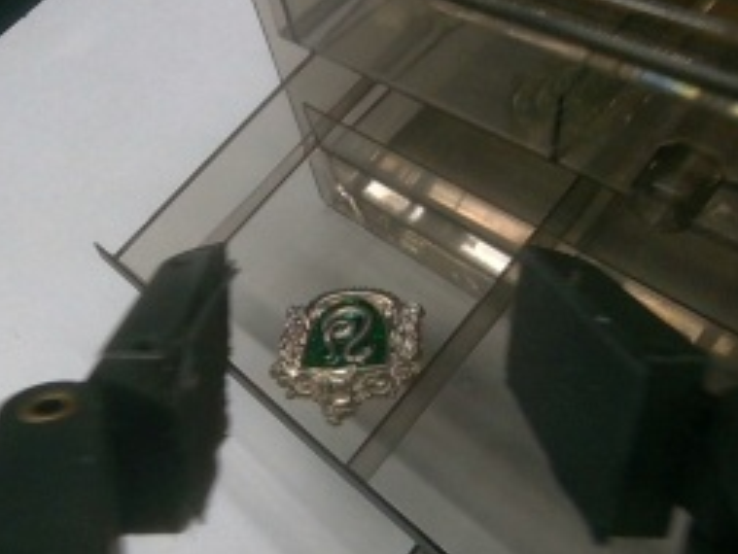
The spot at pixel 33,269 and the small green-and-silver enamel crest badge near 345,348 are fifteen centimetres apart.
From the viewpoint of this photo, the small green-and-silver enamel crest badge near 345,348 is fifteen centimetres away.
Seen from the camera, the spot at pixel 182,415 lies at a depth of seven centimetres.
The spot at pixel 71,80 sits twenty-nine centimetres from the camera.
